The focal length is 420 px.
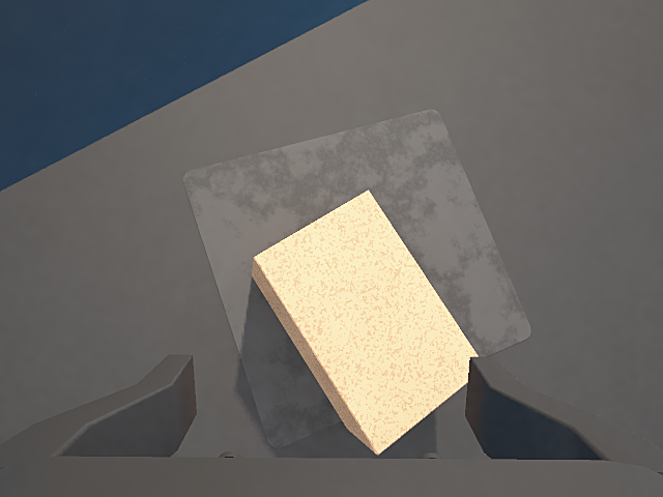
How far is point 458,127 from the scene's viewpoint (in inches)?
16.34

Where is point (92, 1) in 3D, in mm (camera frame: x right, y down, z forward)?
(-312, -323, 551)

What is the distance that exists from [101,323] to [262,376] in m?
0.128

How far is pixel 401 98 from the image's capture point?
40.9 cm

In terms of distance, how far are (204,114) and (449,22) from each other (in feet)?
0.894

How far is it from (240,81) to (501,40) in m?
0.281

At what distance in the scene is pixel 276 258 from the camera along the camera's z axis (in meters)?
0.269

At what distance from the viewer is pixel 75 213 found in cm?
32.9

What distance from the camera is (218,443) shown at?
1.033ft

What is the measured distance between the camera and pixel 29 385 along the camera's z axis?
0.981 ft

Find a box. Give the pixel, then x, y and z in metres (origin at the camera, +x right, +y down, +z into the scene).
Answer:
(365, 321), at (0.022, 0.047, 0.271)

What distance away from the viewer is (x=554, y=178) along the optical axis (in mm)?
425

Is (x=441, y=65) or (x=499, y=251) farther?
(x=441, y=65)

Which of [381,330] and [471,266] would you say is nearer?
[381,330]

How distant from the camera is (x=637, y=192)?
442 mm

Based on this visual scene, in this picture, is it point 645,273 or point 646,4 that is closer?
point 645,273

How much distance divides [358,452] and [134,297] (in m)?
0.213

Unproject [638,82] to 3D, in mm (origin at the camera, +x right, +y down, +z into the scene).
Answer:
(346, -187, 475)
